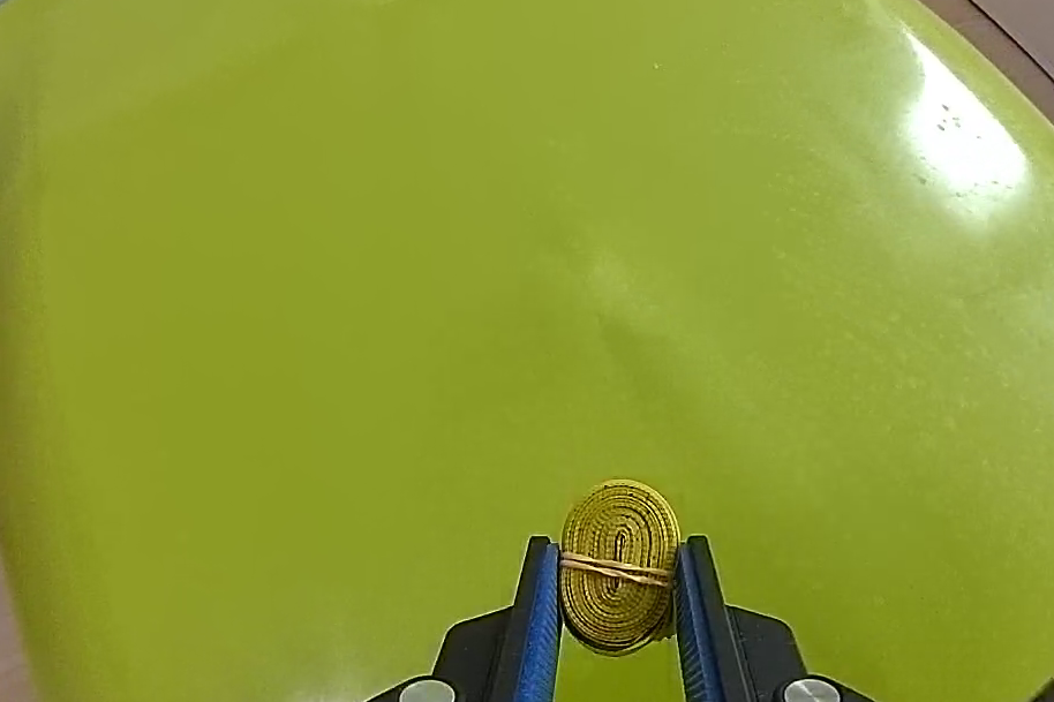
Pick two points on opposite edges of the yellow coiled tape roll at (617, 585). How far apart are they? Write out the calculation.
True span ≈ 3.0 cm
Edges: (619, 480), (619, 657)
Span in the image = 657 - 480 = 177 px
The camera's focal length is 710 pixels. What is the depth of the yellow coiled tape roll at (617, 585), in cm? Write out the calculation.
Distance = focal length * true span / span in the image = 710 * 3.0 / 177 = 12.0 cm
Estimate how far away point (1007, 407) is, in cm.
20.3
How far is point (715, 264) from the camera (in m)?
0.217
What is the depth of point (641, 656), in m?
0.170
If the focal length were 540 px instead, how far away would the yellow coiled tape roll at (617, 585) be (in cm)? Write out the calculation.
Distance = focal length * true span / span in the image = 540 * 3.0 / 177 = 9.2 cm
